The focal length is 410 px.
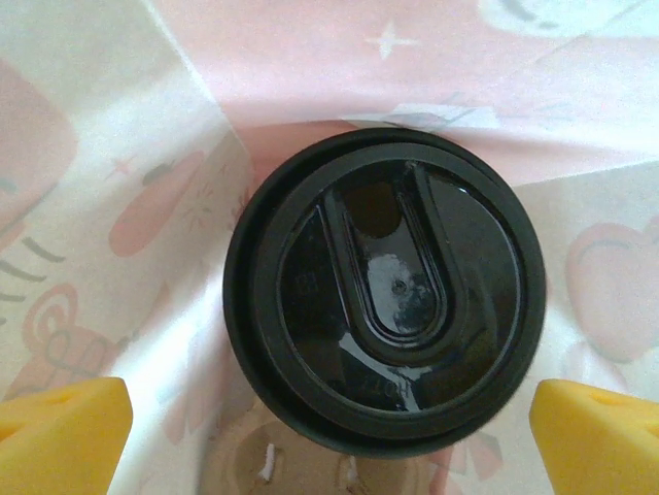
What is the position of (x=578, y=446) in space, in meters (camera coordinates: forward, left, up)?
(0.078, -0.049, -0.038)

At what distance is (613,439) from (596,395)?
0.043 ft

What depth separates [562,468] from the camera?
0.083m

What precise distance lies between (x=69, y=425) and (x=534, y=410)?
9.8cm

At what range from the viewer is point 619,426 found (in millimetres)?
68

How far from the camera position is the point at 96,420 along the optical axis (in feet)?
0.267

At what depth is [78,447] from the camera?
0.249 feet

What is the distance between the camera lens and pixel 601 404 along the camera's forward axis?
7.6 centimetres

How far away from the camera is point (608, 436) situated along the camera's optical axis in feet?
0.229

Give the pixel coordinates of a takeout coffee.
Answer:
(383, 299)

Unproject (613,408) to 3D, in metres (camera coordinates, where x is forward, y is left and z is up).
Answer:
(0.074, -0.054, -0.030)

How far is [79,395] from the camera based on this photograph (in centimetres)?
8.0

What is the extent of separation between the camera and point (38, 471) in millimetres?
66
